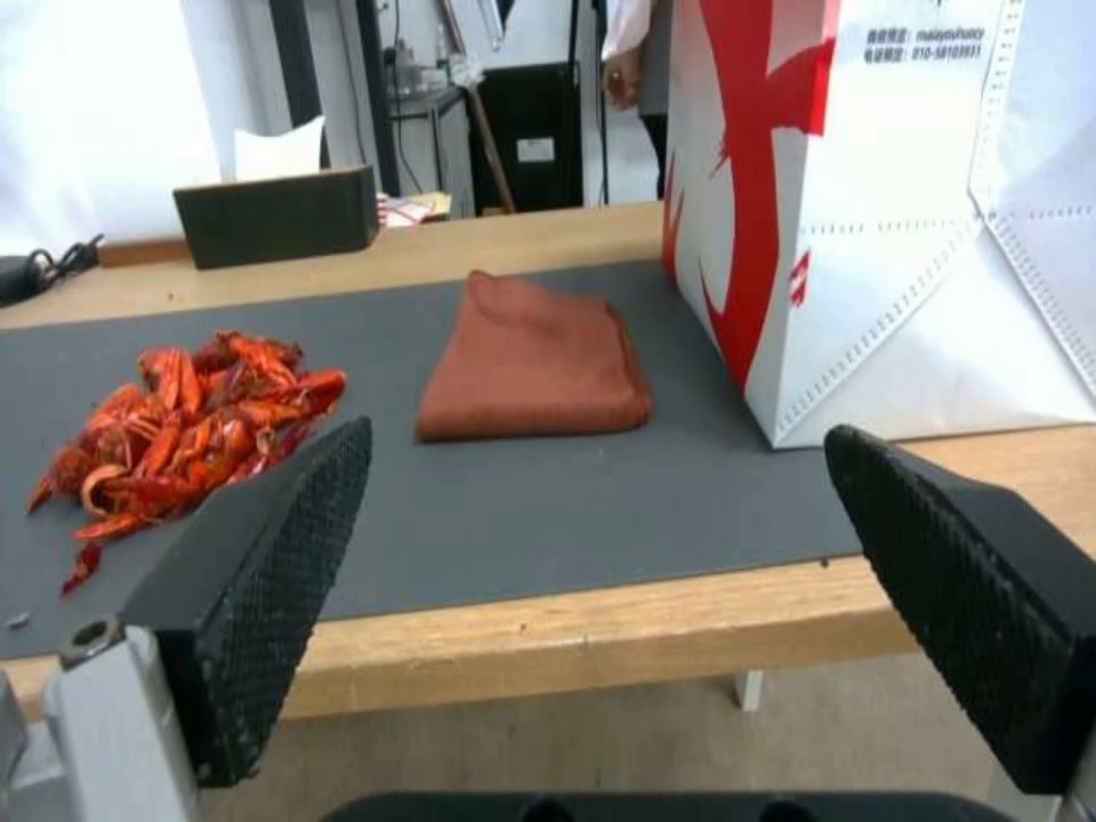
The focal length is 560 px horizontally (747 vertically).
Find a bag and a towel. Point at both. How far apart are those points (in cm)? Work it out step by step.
Bag: pixel (868, 204), depth: about 27.7 cm
Towel: pixel (530, 367), depth: about 39.3 cm
Offset in the image plane: about 18.0 cm
Depth offset = 39.3 - 27.7 = 11.6 cm
Total distance = sqrt(offset in the image plane^2 + depth offset^2) = sqrt(18.0^2 + 11.6^2) = 21.4 cm
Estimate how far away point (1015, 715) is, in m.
0.076
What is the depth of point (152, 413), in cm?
35.6
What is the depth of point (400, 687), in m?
0.242
